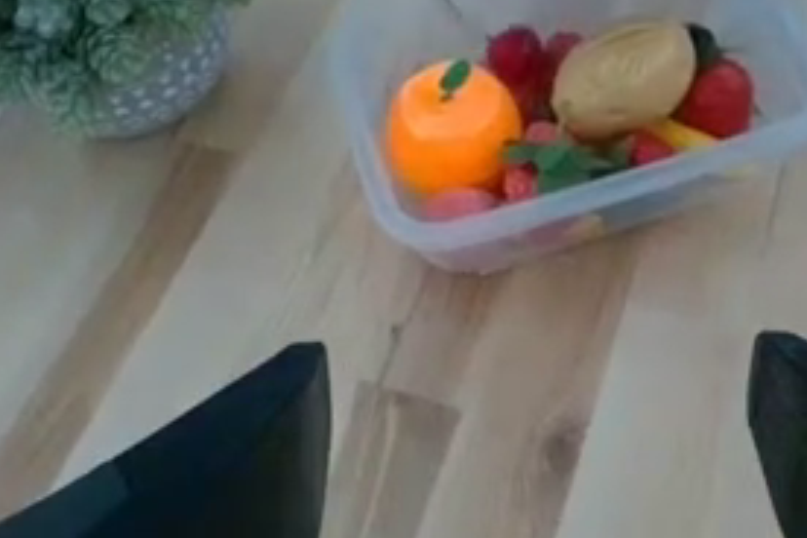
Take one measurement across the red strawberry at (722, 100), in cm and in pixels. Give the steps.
Actual size ~ 2.8 cm
Edges: (704, 130), (743, 68)
Size in pixels = sqrt((743 - 704)**2 + (130 - 68)**2) = 73 px
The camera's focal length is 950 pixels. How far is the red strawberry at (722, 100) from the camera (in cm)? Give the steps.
Distance = focal length * actual size / size in pixels = 950 * 2.8 / 73 = 36.4 cm
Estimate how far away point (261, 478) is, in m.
0.08
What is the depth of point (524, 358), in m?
0.34
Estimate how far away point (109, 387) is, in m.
0.36
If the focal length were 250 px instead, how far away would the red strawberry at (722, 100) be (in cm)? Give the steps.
Distance = focal length * actual size / size in pixels = 250 * 2.8 / 73 = 9.6 cm
